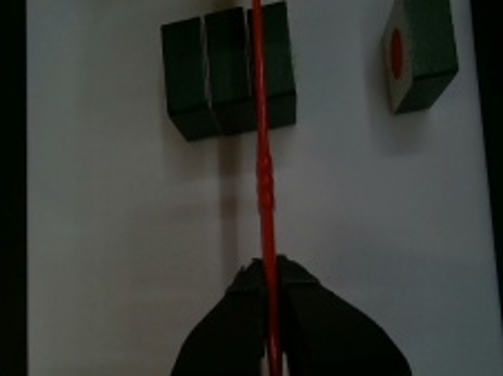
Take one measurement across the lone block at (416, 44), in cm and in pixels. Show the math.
Actual size ≈ 3.8 cm
Edges: (383, 49), (454, 40)
Size in pixels = √((454 − 383)² + (49 − 40)²) = 72 px
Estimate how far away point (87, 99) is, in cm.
21.7
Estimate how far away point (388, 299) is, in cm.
19.0
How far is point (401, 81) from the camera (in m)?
0.176
